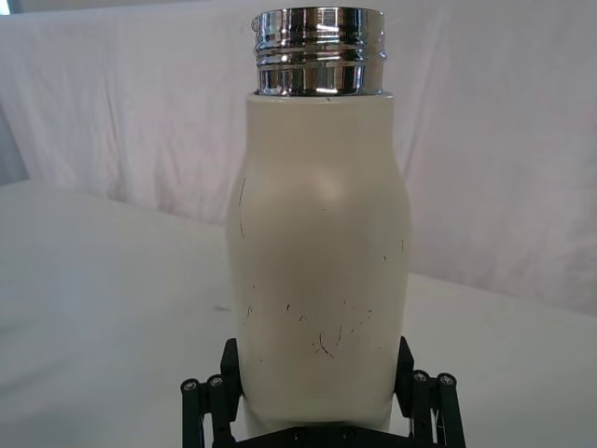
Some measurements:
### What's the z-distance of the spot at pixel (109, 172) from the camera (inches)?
Approximately 28.1 inches.

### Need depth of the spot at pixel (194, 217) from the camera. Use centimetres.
Looks like 65.7 centimetres.

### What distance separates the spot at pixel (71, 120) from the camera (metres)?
The camera is 0.707 metres from the spot at pixel (71, 120).

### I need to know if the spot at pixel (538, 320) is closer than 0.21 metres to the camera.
no

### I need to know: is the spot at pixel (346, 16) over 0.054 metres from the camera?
yes

